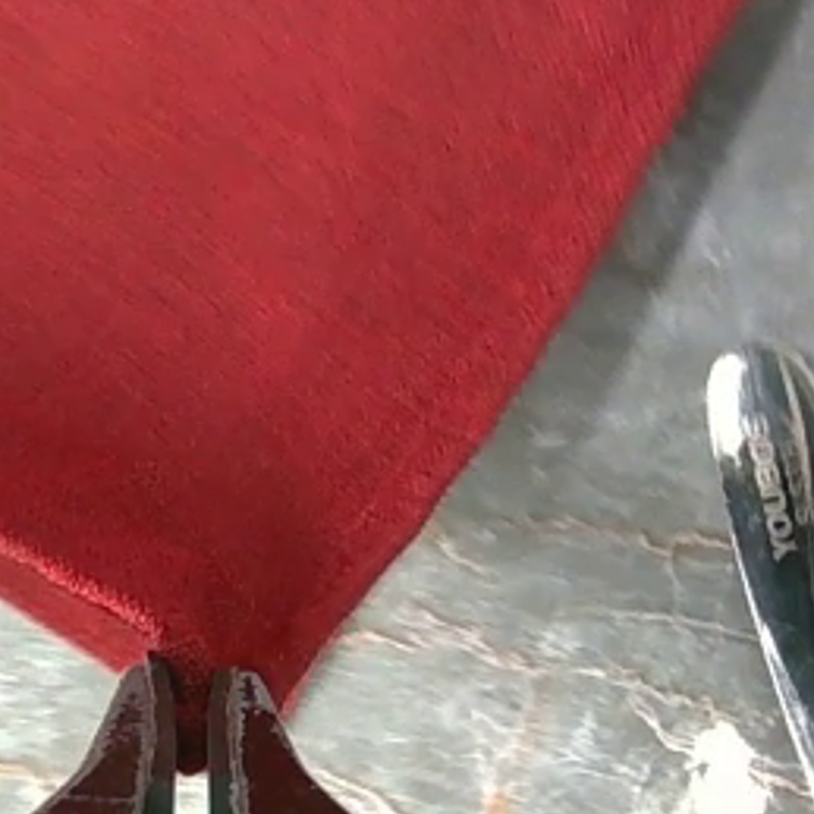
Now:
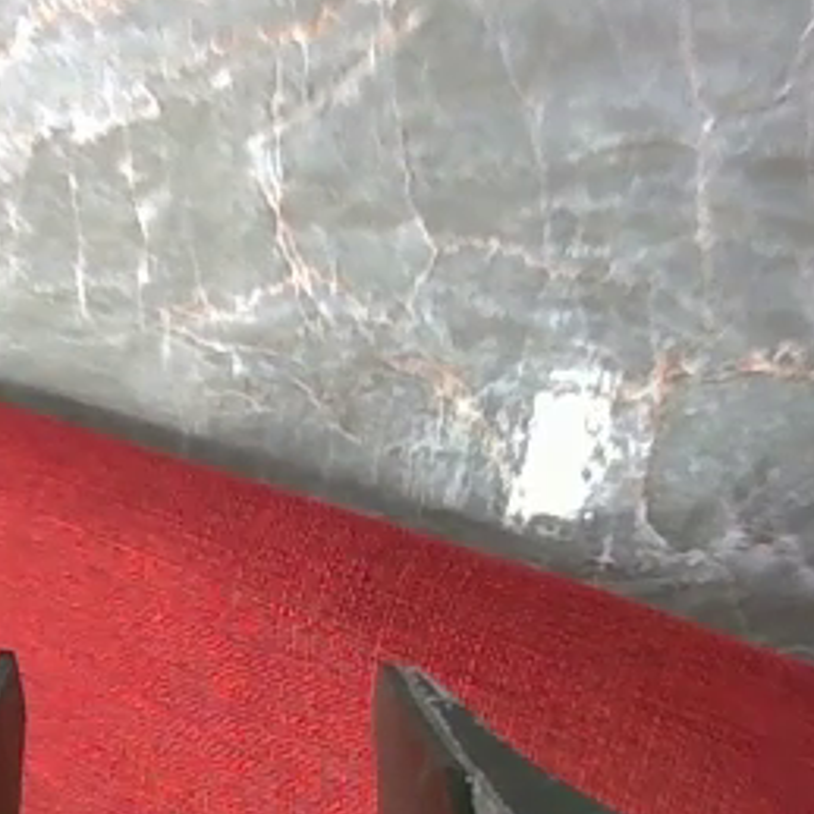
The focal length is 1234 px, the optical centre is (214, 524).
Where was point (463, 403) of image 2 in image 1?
out of view
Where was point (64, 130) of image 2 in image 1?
out of view
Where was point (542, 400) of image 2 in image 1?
out of view
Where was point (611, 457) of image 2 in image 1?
out of view
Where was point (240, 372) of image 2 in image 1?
out of view
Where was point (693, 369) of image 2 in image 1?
out of view
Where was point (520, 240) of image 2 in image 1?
out of view
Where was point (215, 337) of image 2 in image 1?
out of view
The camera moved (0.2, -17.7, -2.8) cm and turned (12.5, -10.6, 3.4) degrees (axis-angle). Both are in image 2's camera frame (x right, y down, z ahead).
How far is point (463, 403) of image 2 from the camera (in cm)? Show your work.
Same point in image 1: out of view, so can't triangulate
Estimated depth ≈ 19.1 cm
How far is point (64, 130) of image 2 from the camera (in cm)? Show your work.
Same point in image 1: out of view, so can't triangulate
Estimated depth ≈ 23.0 cm
